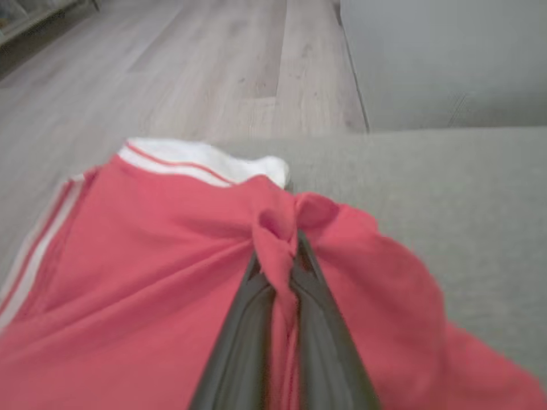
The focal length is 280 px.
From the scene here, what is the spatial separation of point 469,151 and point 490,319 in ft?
0.518

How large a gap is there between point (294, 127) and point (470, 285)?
0.852 meters

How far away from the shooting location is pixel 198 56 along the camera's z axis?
1.447 m

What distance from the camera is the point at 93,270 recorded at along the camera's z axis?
163mm

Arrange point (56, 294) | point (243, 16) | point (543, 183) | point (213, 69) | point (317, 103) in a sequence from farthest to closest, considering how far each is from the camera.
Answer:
1. point (243, 16)
2. point (213, 69)
3. point (317, 103)
4. point (543, 183)
5. point (56, 294)

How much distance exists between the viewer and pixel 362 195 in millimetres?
210

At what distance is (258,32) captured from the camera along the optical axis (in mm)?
1588

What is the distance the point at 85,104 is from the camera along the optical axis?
1.223m

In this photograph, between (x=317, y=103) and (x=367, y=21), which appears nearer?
(x=367, y=21)

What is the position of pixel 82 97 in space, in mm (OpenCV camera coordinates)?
(-858, -483, 1272)

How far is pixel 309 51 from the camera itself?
135.1 cm

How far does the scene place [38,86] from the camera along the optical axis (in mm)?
1427

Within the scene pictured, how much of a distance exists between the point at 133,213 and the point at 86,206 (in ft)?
0.135

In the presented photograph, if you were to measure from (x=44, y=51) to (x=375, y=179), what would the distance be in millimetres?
2411

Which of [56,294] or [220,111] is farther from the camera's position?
[220,111]

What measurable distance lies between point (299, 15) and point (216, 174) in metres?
1.918

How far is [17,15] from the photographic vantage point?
173.2 cm

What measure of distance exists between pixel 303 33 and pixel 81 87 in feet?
3.769

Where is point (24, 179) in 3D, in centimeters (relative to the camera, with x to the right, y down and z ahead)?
(-81.8, -8.6, 91.8)

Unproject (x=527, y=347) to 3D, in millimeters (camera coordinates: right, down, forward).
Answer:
(124, 70, 123)

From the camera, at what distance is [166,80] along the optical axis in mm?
1292

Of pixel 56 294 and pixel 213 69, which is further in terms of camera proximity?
pixel 213 69

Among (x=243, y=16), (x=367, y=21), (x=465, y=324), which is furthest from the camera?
(x=243, y=16)
